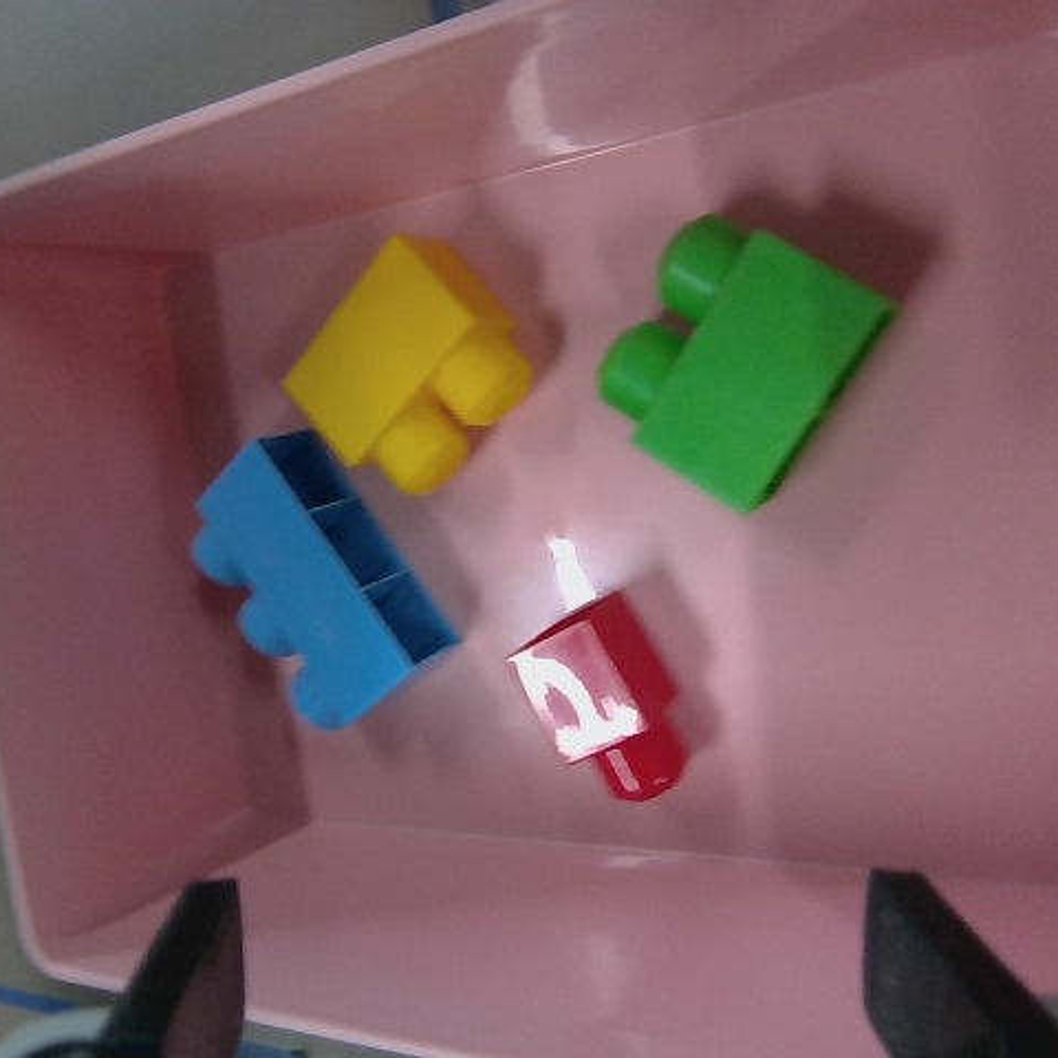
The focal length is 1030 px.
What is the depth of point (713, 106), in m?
0.272
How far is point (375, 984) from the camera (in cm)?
29.3
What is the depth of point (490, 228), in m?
0.325
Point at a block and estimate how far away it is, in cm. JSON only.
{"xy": [287, 534], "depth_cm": 34.1}
